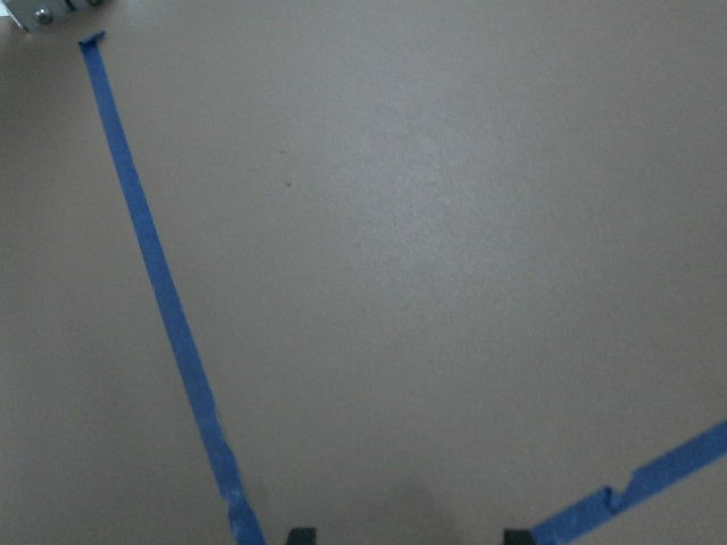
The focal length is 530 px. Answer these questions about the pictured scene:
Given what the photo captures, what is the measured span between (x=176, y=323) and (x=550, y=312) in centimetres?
16.7

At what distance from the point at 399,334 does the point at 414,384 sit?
23mm

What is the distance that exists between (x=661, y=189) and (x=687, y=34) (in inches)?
4.16

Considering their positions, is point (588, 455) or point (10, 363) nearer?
point (588, 455)

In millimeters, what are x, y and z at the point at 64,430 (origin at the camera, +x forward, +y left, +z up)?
(224, 129, -69)

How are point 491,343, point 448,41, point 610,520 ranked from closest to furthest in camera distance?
point 610,520
point 491,343
point 448,41

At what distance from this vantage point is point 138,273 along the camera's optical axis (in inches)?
10.03

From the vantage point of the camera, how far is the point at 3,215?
27.8 centimetres

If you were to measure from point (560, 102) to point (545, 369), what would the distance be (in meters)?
0.14

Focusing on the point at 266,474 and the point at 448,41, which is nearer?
the point at 266,474

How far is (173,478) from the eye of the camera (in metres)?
0.21

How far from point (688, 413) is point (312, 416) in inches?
5.79

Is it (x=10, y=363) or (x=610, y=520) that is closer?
(x=610, y=520)

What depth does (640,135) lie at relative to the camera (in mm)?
260

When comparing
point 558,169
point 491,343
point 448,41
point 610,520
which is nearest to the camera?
point 610,520

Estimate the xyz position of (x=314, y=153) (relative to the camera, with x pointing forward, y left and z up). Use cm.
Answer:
(27.5, 2.7, 6.1)

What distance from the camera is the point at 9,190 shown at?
0.936ft

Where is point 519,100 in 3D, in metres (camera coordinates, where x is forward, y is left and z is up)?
(0.277, -0.082, 0.090)

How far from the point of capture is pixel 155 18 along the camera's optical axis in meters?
0.34

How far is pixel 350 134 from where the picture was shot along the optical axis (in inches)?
10.96

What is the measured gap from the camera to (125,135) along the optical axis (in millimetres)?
294

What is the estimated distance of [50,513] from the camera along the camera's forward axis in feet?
0.69

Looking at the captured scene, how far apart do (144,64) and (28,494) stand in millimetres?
240
